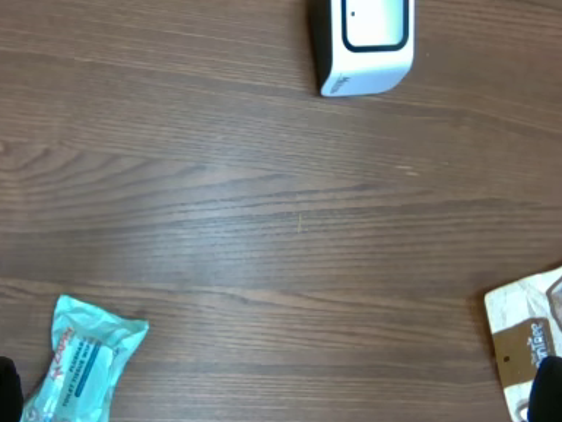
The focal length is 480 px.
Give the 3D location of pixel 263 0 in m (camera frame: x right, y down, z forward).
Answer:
(-0.019, -0.226, 0.512)

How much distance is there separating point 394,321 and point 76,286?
32.3 cm

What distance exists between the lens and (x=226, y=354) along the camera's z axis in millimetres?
457

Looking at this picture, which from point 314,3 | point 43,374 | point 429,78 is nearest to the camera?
point 43,374

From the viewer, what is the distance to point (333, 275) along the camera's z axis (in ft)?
1.630

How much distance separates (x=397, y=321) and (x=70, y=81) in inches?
16.21

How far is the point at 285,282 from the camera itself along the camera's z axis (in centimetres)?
48.2

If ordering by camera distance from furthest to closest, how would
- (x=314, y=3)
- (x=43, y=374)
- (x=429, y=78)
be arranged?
(x=429, y=78)
(x=314, y=3)
(x=43, y=374)

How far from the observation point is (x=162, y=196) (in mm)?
458

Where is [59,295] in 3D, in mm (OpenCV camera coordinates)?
(-202, 77, 422)

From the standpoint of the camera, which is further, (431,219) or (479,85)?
(479,85)

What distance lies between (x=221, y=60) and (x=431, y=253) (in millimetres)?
308

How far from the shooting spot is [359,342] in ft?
1.627

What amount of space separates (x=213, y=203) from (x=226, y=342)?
0.136 m

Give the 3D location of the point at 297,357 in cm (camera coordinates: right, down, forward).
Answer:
(1.6, 14.7, 47.6)

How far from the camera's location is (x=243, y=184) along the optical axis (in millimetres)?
482

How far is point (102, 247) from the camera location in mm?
438

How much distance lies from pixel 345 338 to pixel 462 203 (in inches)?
8.11

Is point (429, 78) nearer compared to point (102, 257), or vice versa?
point (102, 257)

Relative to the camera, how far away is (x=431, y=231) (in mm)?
534

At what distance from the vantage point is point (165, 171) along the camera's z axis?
462mm

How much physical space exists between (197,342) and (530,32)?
1.797 ft

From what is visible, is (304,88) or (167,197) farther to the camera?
(304,88)
